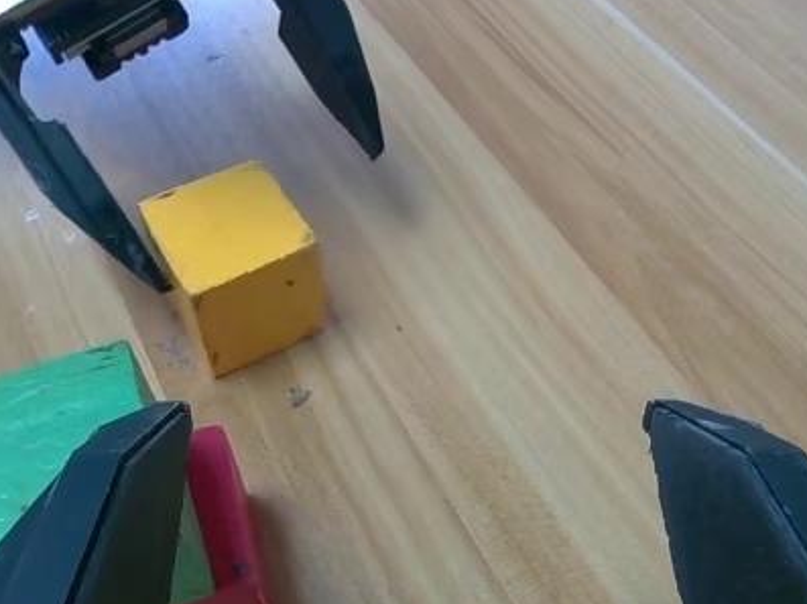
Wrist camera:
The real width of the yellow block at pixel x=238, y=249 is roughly 4.0 cm.
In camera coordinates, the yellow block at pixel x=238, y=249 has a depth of 22.0 cm.
